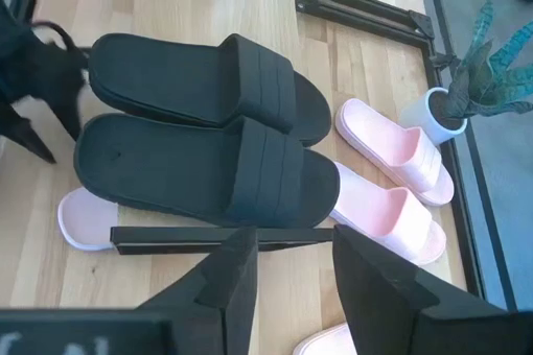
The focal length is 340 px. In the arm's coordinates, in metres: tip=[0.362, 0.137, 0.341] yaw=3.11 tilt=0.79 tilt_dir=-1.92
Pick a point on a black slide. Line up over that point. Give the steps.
Black slide: pixel (174, 83)
Going straight down, the gripper lands at: (189, 300)
Gap right in the image ≈ -0.050 m
Gap up in the image ≈ 0.183 m
Image right, in the arm's axes = (cos(yaw), sin(yaw)) = (cos(3.11), sin(3.11)) = (-1.000, 0.032)
Image up, in the arm's axes = (-sin(yaw), cos(yaw)) = (-0.032, -1.000)
Move = gap right × image right + gap up × image up = -0.050 × (-1.000, 0.032) + 0.183 × (-0.032, -1.000) = (0.044, -0.185) m
New position = tip + move = (0.362, 0.137) + (0.044, -0.185) = (0.406, -0.048) m
Distance to move = √(0.044² + (-0.185)²) = 0.190 m
Lined up before moving (within 0.02 m)? 0.190 ≥ 0.02, so no
